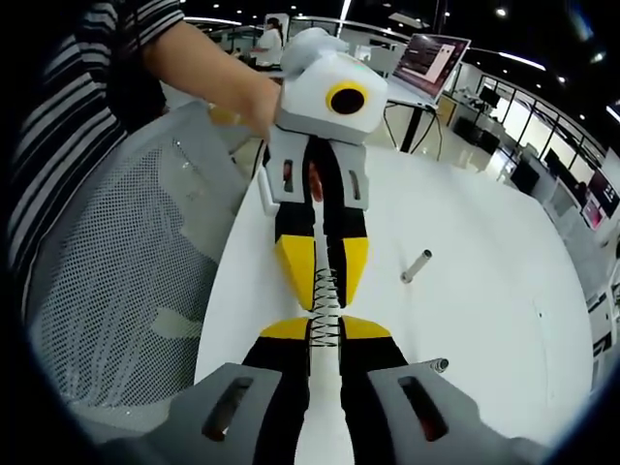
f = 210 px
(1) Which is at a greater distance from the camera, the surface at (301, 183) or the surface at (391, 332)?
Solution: The surface at (391, 332)
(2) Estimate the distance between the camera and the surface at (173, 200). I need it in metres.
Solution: Approximately 0.202 metres
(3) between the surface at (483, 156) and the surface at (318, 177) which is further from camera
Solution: The surface at (483, 156)
